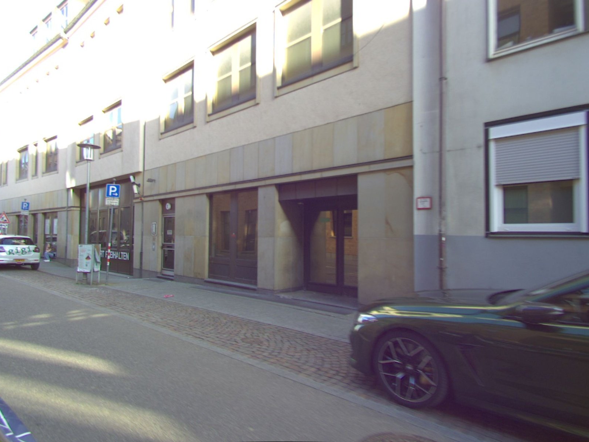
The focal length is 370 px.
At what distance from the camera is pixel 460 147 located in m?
6.06

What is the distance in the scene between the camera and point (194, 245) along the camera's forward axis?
11396 mm

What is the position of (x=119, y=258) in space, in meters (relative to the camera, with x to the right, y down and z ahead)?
(-7.77, 1.62, 16.07)

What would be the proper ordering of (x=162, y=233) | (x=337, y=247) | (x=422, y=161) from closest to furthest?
(x=422, y=161) < (x=337, y=247) < (x=162, y=233)

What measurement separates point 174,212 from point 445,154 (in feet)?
29.5

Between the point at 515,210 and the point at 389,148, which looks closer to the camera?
the point at 515,210

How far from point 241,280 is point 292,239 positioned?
1849 millimetres

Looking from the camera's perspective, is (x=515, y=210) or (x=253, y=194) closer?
(x=515, y=210)

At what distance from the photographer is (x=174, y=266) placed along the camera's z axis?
12136mm

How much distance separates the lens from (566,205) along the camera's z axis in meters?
5.23

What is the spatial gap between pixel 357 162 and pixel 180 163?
6930mm

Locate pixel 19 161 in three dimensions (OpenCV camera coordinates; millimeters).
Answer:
(-19105, -4033, 24963)

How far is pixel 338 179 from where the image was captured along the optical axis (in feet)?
25.8

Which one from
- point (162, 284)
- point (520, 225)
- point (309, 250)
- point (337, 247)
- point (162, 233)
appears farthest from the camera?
point (162, 233)

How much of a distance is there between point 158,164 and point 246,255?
5.49 meters

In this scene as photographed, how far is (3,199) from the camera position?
86.3 ft

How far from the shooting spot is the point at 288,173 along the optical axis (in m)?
8.71

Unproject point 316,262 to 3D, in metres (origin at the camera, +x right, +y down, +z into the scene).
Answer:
(0.59, 1.09, 9.93)

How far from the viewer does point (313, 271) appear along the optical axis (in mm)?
9837

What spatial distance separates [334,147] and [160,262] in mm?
8335

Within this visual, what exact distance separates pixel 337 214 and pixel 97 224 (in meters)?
13.9

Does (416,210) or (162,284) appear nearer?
(416,210)

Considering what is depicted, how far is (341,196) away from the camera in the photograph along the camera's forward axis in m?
7.75
